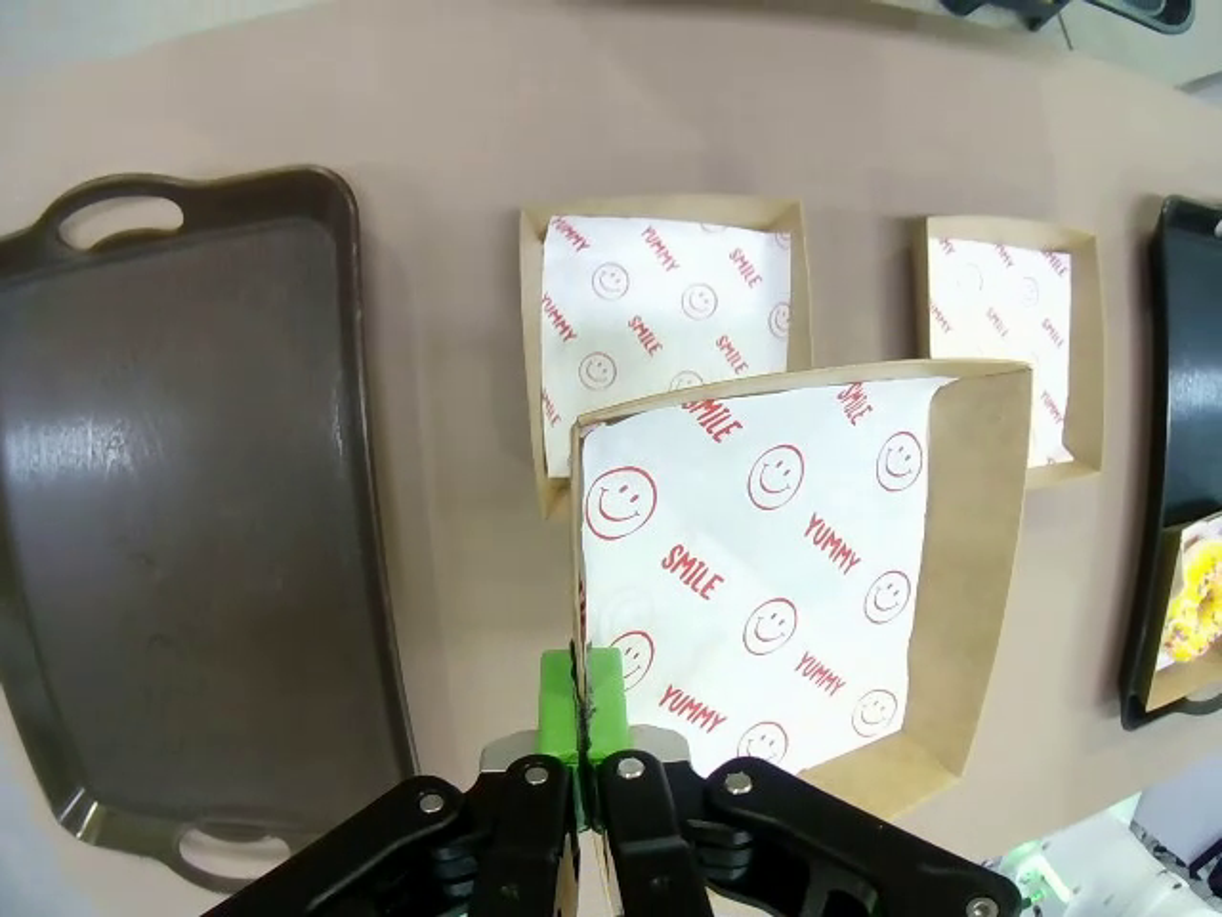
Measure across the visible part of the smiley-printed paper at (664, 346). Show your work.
Physical span ≈ 12.0 cm
Edge pixels: (541, 346), (787, 346)
Span in pixels = 787 - 541 = 246 px
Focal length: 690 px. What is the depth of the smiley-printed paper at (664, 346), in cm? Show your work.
Distance from the camera = focal length · physical span / span in pixels = 690 · 12.0 / 246 = 33.7 cm
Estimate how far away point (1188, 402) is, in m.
0.362
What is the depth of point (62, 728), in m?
0.331
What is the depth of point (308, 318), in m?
0.311
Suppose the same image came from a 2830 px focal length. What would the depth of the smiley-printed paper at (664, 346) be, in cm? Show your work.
Distance from the camera = focal length · physical span / span in pixels = 2830 · 12.0 / 246 = 138.0 cm
